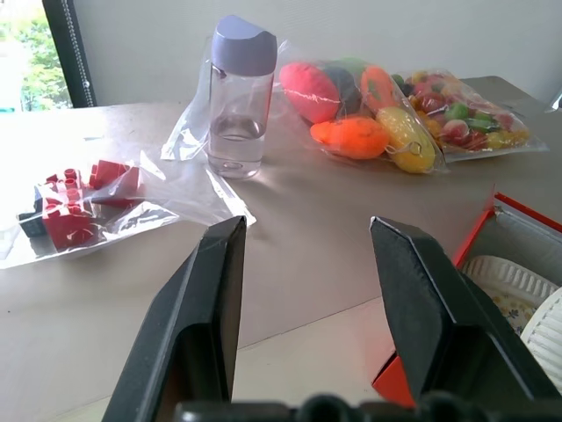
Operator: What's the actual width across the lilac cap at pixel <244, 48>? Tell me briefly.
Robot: Somewhere near 52 mm.
